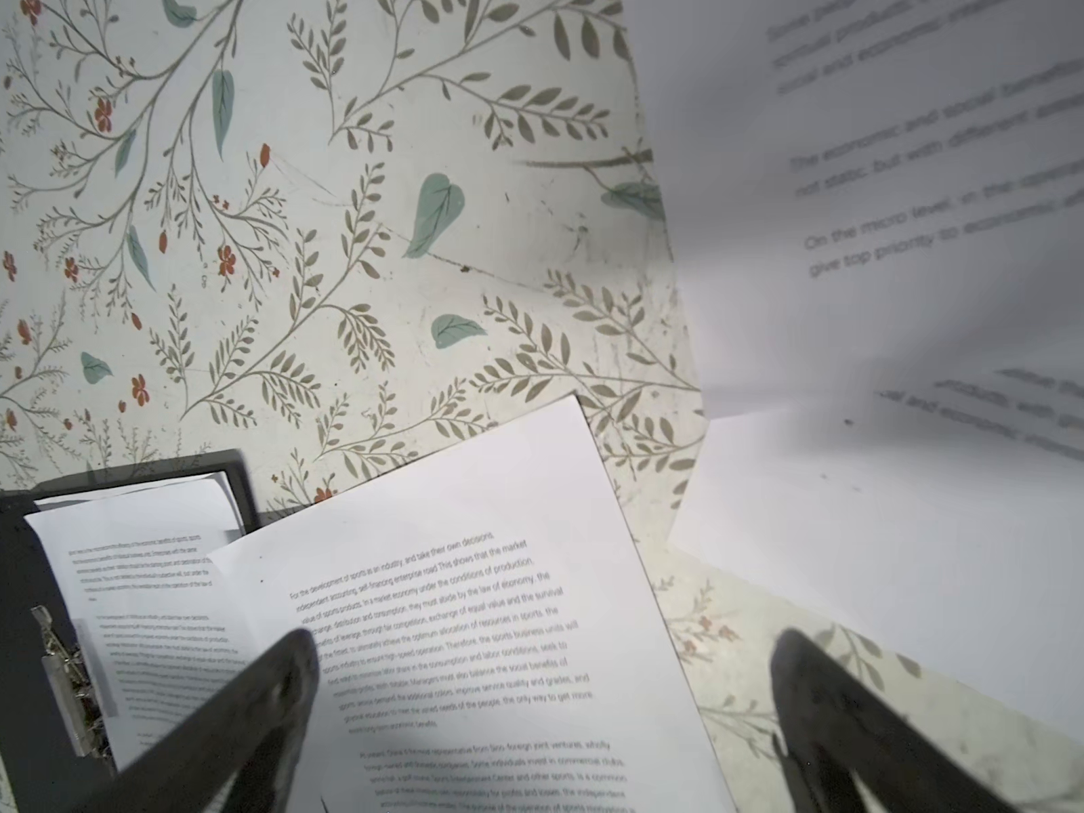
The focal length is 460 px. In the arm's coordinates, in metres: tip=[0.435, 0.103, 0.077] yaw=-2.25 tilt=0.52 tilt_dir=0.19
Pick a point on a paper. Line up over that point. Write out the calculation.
Paper: pixel (463, 580)
Spot straight below the gripper: (621, 528)
Offset right in the picture ≈ -0.065 m
Offset up in the picture ≈ -0.033 m
Picture right, in the arm's axes = (cos(yaw), sin(yaw)) = (cos(-2.25), sin(-2.25)) = (-0.628, -0.778)
Picture up, in the arm's axes = (-sin(yaw), cos(yaw)) = (0.778, -0.628)
Move = offset right × picture right + offset up × picture up = -0.065 × (-0.628, -0.778) + (-0.033) × (0.778, -0.628) = (0.015, 0.071) m
Target = tip + move = (0.435, 0.103) + (0.015, 0.071) = (0.450, 0.174) m
Distance to move = √(0.015² + 0.071²) = 0.073 m
Already lined up (within 0.02 m)? 0.073 ≥ 0.02, so no
